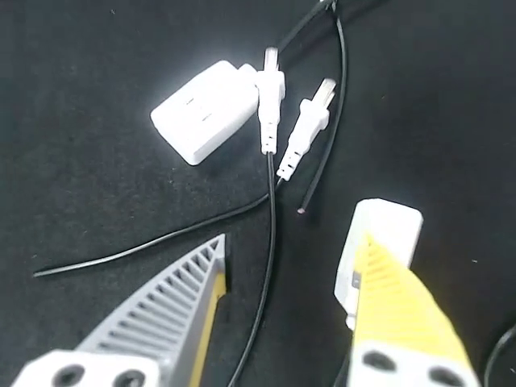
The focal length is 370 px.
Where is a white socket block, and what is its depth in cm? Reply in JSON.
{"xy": [205, 110], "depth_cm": 17.7}
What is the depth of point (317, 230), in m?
0.180
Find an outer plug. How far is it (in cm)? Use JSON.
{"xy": [310, 125], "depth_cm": 17.8}
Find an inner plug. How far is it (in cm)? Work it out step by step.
Pixel: (269, 81)
Edges: (270, 47), (270, 152)
Span in pixels = 152 - 47 = 105 px
Physical span: about 5.3 cm
Distance from the camera = focal length * physical span / span in pixels = 370 * 5.3 / 105 = 18.7 cm
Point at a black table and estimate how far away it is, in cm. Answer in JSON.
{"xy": [97, 193], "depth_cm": 18.4}
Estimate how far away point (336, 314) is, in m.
0.170
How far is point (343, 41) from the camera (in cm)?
20.7
